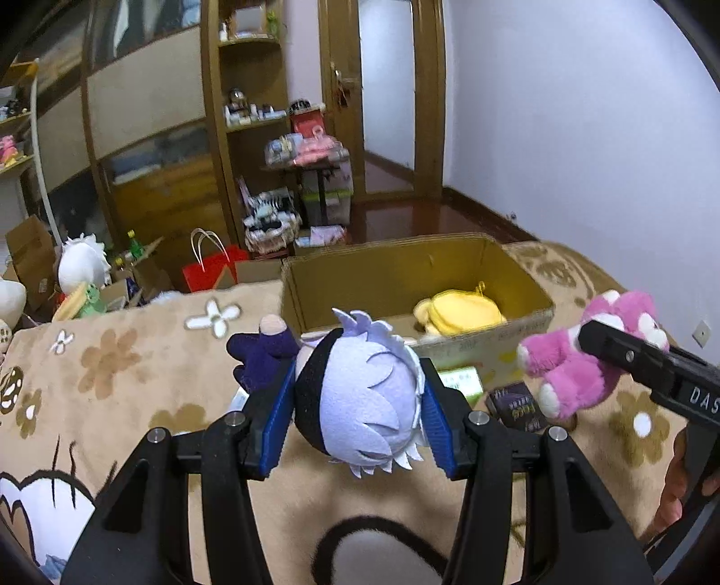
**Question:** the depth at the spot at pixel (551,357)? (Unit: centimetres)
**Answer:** 13.2 centimeters

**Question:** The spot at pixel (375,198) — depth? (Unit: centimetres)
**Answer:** 203.4 centimeters

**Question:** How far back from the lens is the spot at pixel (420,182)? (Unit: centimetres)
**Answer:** 201.7 centimeters

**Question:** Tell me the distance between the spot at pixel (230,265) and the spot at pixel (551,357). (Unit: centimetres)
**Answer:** 89.9 centimeters

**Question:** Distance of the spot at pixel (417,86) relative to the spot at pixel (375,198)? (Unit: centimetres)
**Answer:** 94.7 centimeters

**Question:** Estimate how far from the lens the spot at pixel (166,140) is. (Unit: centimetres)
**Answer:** 96.1 centimeters

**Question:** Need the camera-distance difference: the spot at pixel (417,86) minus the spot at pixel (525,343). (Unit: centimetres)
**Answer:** 139.2 centimeters

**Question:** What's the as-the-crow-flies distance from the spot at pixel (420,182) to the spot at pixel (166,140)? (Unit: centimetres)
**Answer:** 178.4 centimeters

